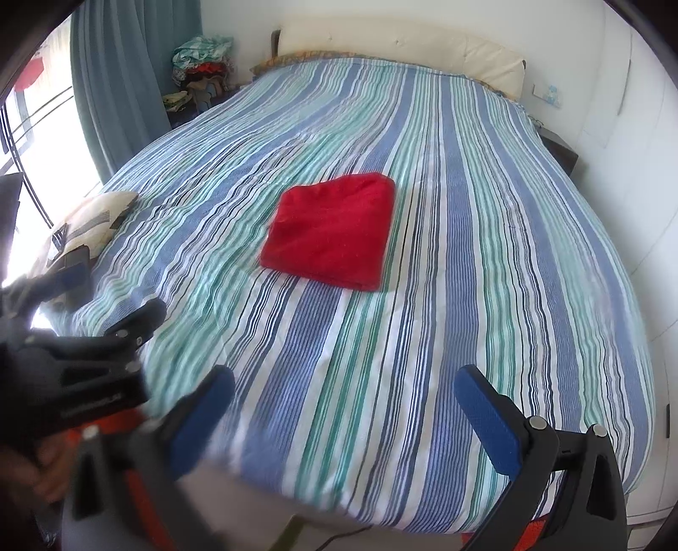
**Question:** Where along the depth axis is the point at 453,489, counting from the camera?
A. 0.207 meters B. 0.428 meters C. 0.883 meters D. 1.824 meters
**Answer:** A

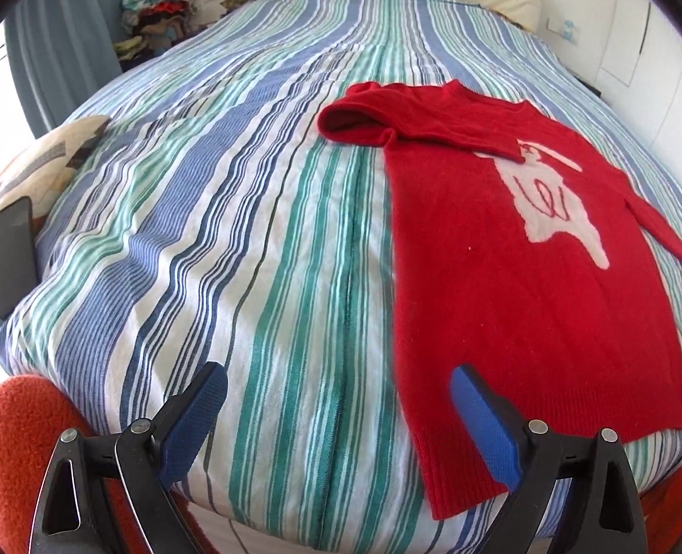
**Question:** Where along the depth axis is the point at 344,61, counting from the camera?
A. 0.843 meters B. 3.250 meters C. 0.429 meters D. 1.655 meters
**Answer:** C

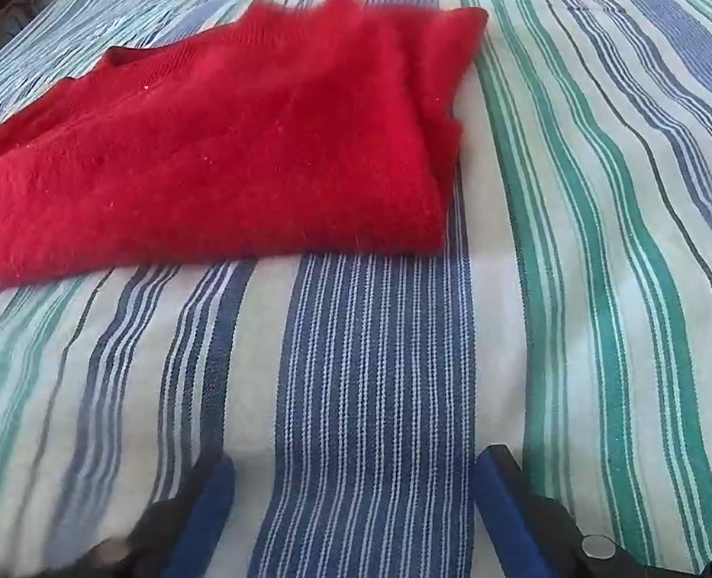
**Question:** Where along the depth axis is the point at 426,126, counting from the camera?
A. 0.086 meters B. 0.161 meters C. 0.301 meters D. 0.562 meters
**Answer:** B

